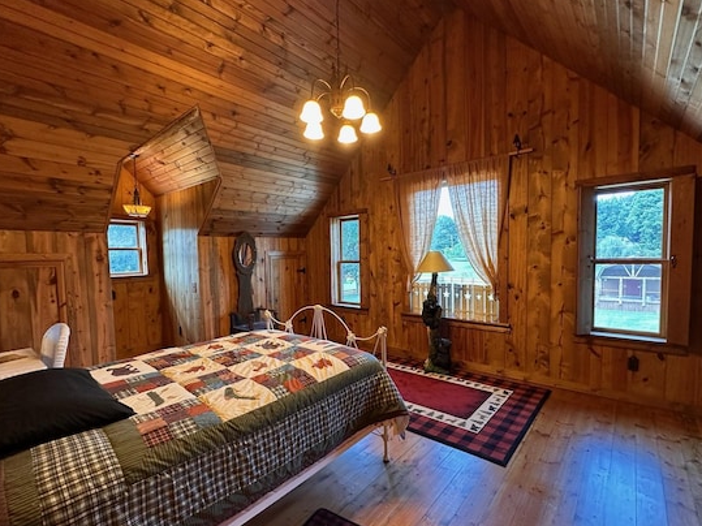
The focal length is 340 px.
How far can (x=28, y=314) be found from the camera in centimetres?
320

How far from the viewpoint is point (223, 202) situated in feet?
13.3

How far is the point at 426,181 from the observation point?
4149 millimetres

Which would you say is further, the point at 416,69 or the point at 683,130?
the point at 416,69

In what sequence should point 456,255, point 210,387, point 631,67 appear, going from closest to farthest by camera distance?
point 210,387 → point 631,67 → point 456,255

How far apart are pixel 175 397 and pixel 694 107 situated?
11.4 feet

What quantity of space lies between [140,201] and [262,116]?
2334mm

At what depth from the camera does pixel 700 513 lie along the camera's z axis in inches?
69.6

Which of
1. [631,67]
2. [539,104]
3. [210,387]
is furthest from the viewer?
[539,104]

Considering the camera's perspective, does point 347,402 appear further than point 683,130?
No

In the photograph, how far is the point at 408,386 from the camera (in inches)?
137

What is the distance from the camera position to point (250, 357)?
85.5 inches

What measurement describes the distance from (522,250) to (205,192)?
3.61 metres

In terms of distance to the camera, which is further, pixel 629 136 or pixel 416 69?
pixel 416 69

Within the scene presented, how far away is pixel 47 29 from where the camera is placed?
2.19m

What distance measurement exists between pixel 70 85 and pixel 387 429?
10.8 feet

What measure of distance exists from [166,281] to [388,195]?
3.45 meters

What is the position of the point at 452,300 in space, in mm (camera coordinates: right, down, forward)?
(1220, 458, 4154)

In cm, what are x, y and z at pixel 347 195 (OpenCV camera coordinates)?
(-6, -94, 494)

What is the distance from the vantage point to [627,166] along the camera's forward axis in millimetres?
3061

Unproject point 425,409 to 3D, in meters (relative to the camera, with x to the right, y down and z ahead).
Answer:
(0.65, 1.29, 2.98)

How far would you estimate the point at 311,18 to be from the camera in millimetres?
3066

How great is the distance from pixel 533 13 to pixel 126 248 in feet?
17.8
